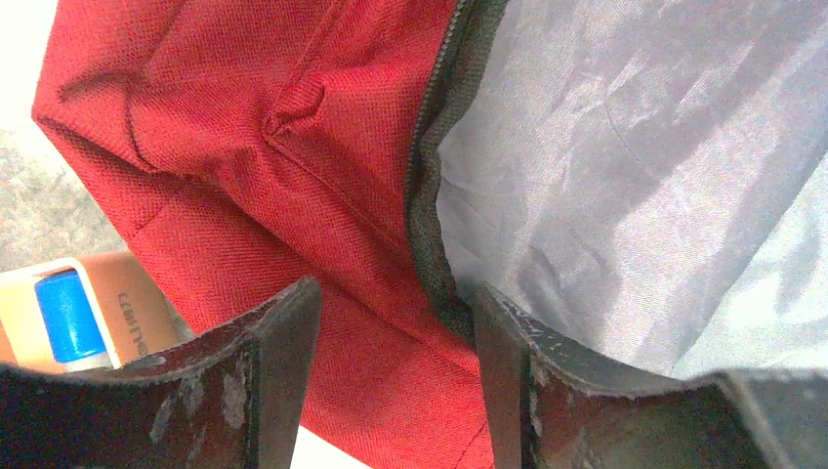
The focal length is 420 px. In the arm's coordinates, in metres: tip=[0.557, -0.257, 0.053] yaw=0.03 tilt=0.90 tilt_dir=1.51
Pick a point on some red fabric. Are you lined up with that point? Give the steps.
Red fabric: at (226, 109)
Where the gripper would land, going straight down: (395, 286)
Offset right in the image ≈ -0.050 m
Offset up in the image ≈ 0.053 m
Image right, in the arm's axes = (cos(yaw), sin(yaw)) = (cos(0.03), sin(0.03)) = (1.000, 0.030)
Image up, in the arm's axes = (-sin(yaw), cos(yaw)) = (-0.030, 1.000)
Move = offset right × image right + offset up × image up = -0.050 × (1.000, 0.030) + 0.053 × (-0.030, 1.000) = (-0.052, 0.051) m
Goal = tip + move = (0.557, -0.257) + (-0.052, 0.051) = (0.505, -0.206) m
Distance to move = √((-0.052)² + 0.051²) = 0.073 m
Lined up (within 0.02 m)? 0.073 ≥ 0.02, so no
